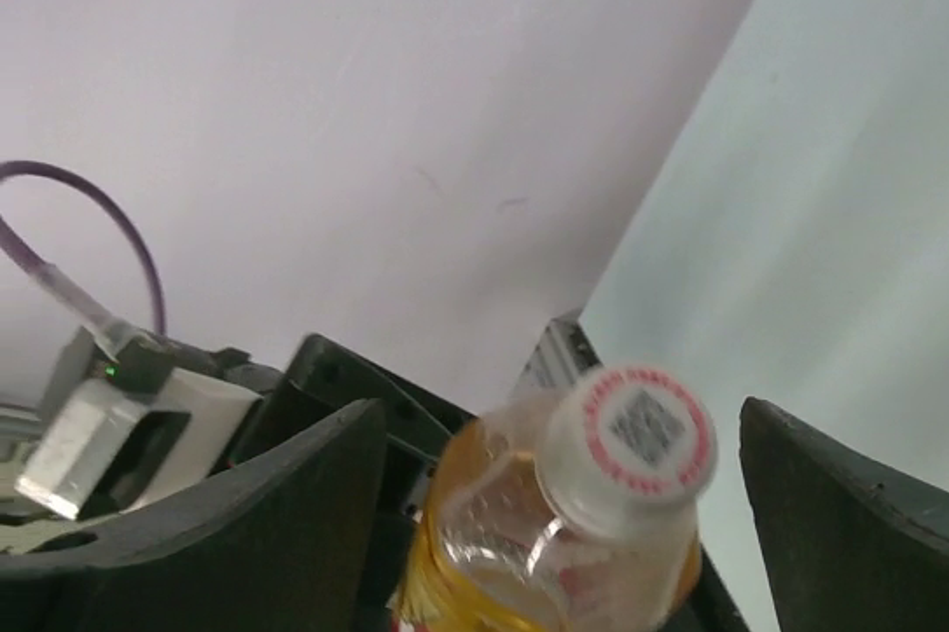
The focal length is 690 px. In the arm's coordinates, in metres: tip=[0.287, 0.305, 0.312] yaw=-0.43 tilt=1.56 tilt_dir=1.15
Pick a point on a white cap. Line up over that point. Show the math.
White cap: at (626, 454)
Spot straight below the gripper: right of the picture
Offset right in the picture ≈ 0.020 m (as if seen from straight overhead; perspective puts the point's pixel left of the landing spot)
Offset up in the picture ≈ -0.019 m
Picture right, in the arm's axes = (cos(yaw), sin(yaw)) = (cos(-0.43), sin(-0.43)) = (0.909, -0.417)
Picture up, in the arm's axes = (-sin(yaw), cos(yaw)) = (0.417, 0.909)
Move = offset right × picture right + offset up × picture up = 0.020 × (0.909, -0.417) + (-0.019) × (0.417, 0.909) = (0.010, -0.026) m
Goal = tip + move = (0.287, 0.305) + (0.010, -0.026) = (0.297, 0.279) m
Distance to move = √(0.010² + (-0.026)²) = 0.028 m
Already lined up (within 0.02 m)? 0.028 ≥ 0.02, so no
